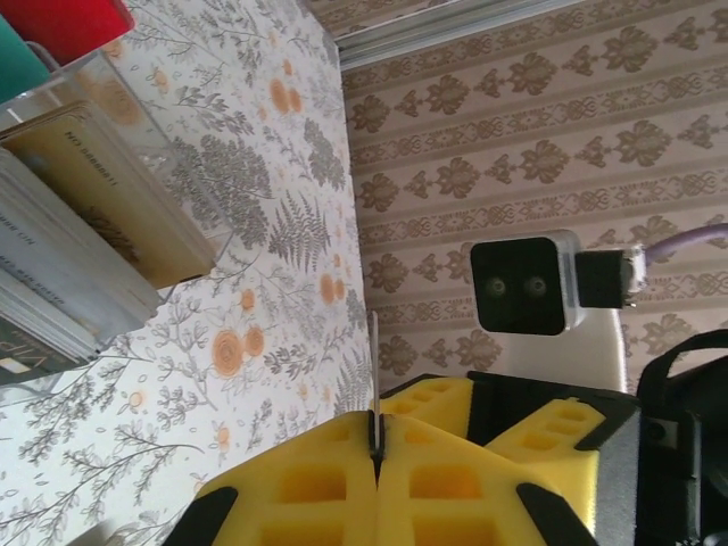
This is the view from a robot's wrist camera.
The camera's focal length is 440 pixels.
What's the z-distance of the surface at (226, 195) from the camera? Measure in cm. Approximately 39.8 cm.
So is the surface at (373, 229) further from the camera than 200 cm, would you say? no
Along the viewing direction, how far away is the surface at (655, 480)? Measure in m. Roughly 0.149 m.
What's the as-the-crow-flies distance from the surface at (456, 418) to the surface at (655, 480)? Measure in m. Approximately 0.069 m.
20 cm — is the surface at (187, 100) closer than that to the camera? no
